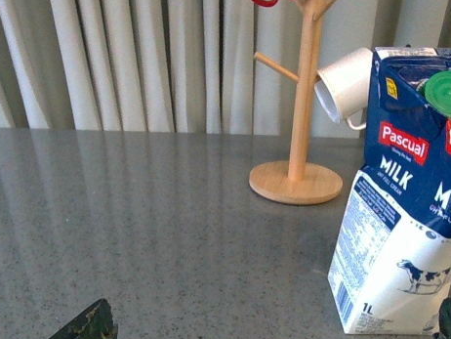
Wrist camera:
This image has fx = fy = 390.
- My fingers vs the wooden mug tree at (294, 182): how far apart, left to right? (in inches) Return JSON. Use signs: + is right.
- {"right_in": 2.9}
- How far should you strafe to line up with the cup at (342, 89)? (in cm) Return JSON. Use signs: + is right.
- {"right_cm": 11.7}
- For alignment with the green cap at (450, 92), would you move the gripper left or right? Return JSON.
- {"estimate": "right"}
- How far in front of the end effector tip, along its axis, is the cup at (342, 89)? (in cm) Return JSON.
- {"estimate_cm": 38.9}
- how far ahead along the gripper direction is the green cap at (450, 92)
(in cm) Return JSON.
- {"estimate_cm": 15.0}
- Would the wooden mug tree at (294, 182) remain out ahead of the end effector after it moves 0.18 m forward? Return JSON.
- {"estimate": true}
